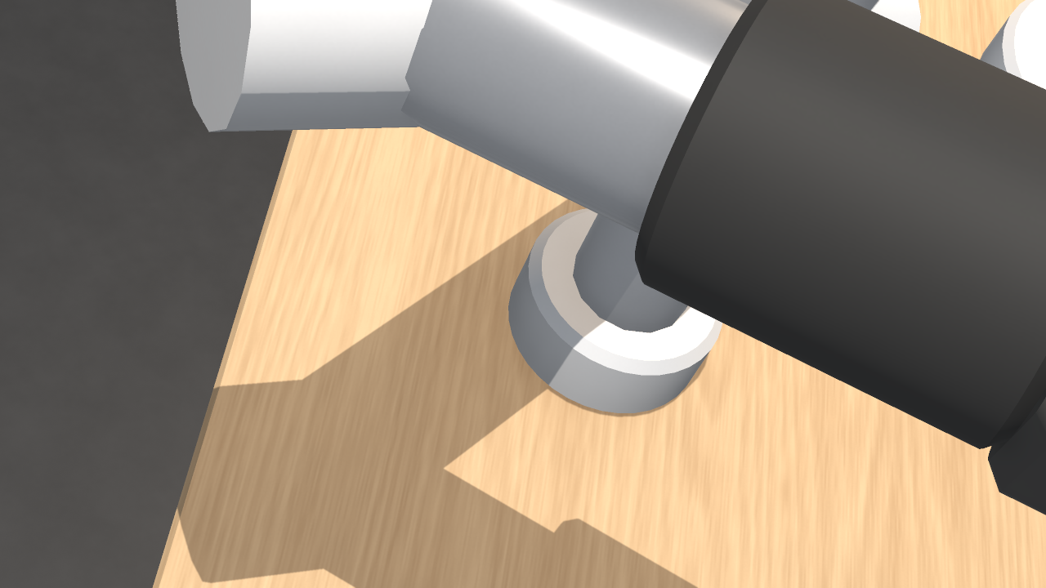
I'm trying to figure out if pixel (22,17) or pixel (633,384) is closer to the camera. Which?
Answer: Pixel (633,384).
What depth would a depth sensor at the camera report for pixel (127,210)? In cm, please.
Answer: 175.8 centimetres.
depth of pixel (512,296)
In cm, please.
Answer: 68.1 centimetres.
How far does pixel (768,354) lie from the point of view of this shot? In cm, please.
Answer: 71.6 centimetres.
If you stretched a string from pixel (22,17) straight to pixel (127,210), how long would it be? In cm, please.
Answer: 27.5 centimetres.
